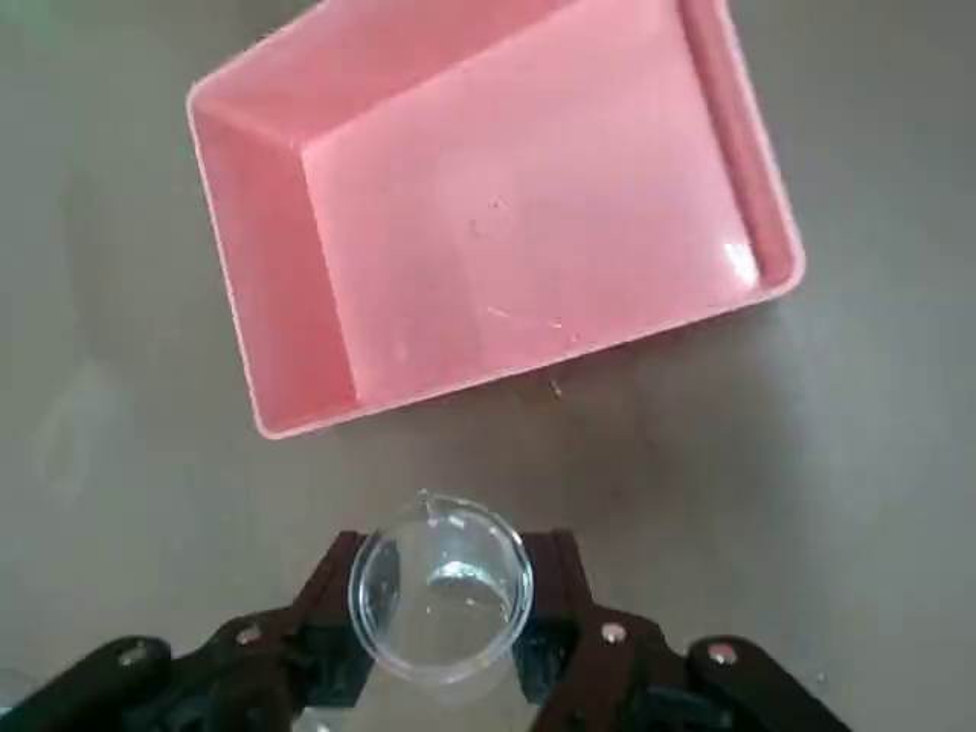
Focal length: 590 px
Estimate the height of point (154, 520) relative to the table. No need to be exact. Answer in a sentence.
Its height is 0cm.

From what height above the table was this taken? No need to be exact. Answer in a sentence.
The camera is at 39cm.

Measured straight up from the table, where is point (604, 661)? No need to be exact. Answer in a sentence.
It's 30cm up.

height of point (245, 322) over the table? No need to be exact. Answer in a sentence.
Its height is 10cm.

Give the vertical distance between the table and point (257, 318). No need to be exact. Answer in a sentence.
It's 9cm up.

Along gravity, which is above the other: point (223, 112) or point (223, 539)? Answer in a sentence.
It's point (223, 112).

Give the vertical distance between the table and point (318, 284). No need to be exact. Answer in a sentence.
Its height is 2cm.

